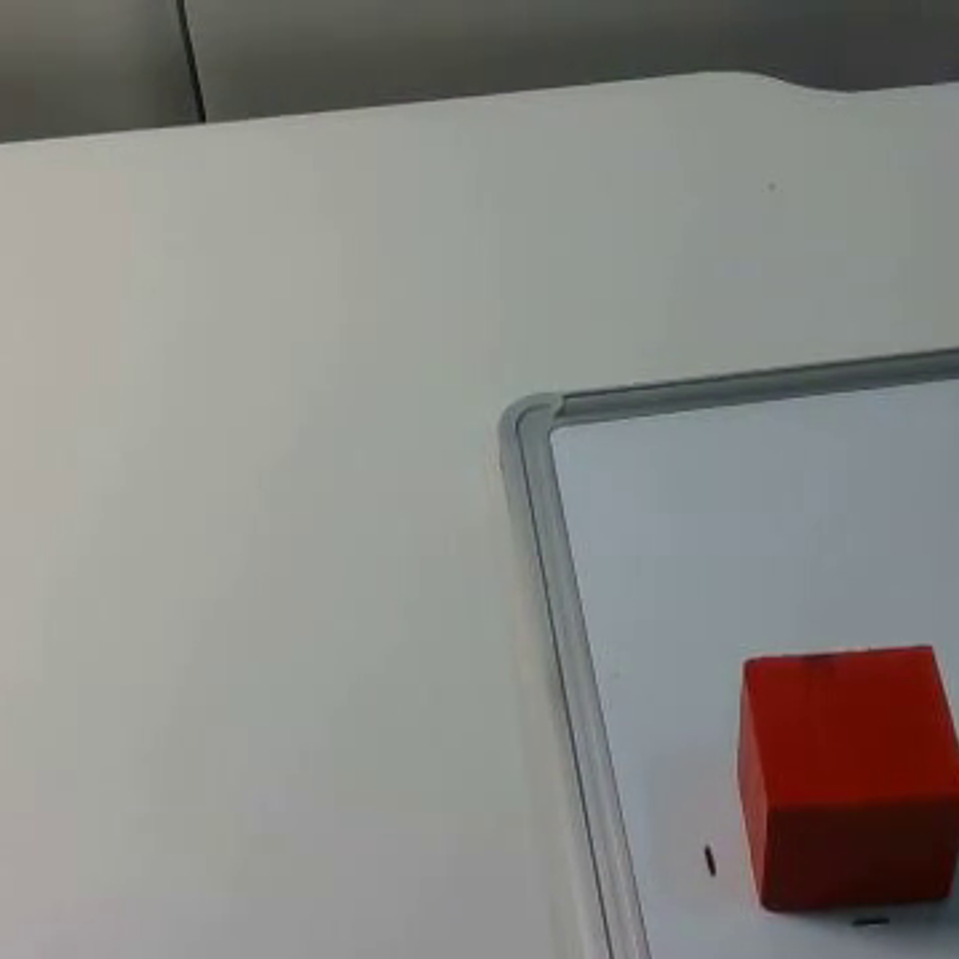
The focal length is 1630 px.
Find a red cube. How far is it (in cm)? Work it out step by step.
Location: (856, 781)
Edges: (846, 652), (863, 902)
Size in the image = √((863 − 846)² + (902 − 652)²) = 251 px
Physical size ≈ 6.8 cm
Depth = focal length × physical size / size in the image = 1630 × 6.8 / 251 = 44.2 cm
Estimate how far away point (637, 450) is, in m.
0.579
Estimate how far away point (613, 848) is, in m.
0.468
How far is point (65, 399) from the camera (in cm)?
63.0
